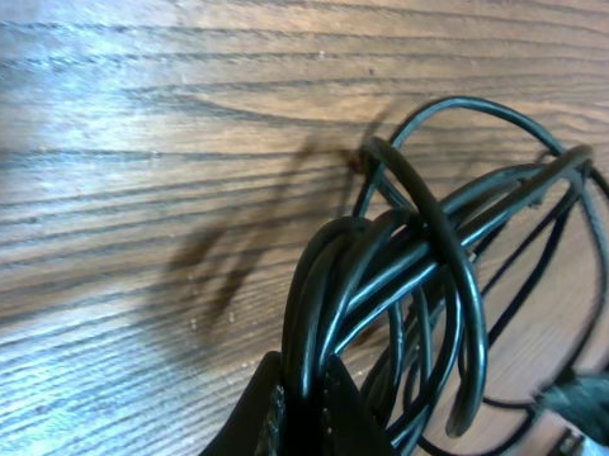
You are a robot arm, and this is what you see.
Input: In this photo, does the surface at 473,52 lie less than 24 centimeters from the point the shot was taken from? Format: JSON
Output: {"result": true}
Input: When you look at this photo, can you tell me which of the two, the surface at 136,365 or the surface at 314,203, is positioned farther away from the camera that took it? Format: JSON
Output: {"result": "surface at 314,203"}
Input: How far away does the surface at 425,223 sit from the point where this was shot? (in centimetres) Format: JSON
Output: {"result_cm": 11.1}
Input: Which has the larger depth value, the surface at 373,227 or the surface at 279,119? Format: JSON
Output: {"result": "surface at 279,119"}
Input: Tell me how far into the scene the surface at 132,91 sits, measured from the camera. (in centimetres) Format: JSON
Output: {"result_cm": 9.8}
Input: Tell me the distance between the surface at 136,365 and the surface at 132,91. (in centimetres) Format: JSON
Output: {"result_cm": 7.2}
